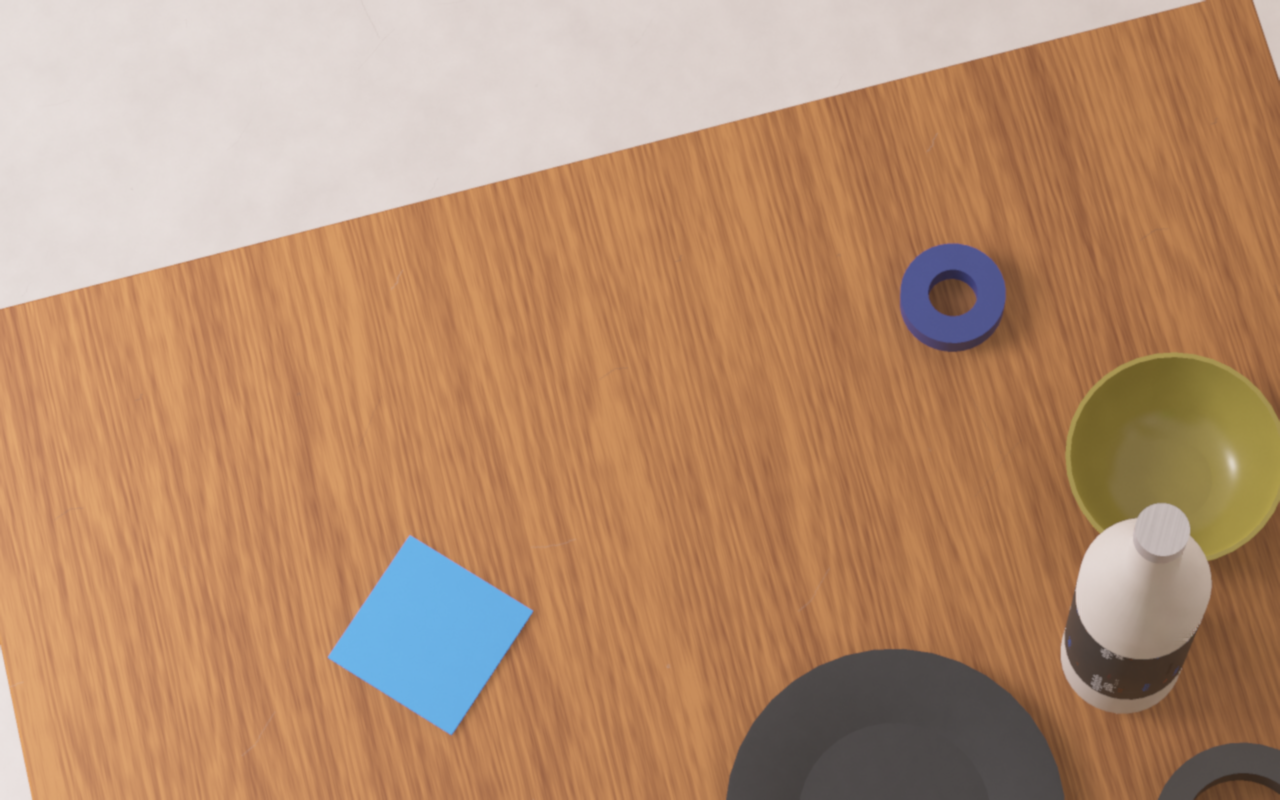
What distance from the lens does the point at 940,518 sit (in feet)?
7.588

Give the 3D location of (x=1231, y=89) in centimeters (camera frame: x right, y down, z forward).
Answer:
(38.9, -20.4, 238.9)

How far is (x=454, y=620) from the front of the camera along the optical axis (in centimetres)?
230.7

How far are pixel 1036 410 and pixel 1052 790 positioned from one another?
251 mm

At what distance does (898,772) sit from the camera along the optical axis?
7.421ft

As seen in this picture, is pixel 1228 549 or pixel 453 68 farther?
pixel 453 68

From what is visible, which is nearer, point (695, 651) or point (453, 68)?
point (695, 651)

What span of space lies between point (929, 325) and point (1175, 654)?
304 millimetres

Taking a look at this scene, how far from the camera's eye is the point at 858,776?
2.263 metres

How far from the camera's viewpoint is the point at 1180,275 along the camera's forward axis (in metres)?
2.353

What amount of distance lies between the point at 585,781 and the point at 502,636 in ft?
0.352

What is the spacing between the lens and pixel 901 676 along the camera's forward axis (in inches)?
89.41

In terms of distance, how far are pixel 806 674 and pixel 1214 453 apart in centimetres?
29.8

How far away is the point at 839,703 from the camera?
227.0 cm

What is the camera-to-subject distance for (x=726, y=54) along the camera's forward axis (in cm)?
323.5

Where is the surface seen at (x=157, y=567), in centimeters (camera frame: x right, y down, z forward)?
(-31.0, 10.8, 233.0)
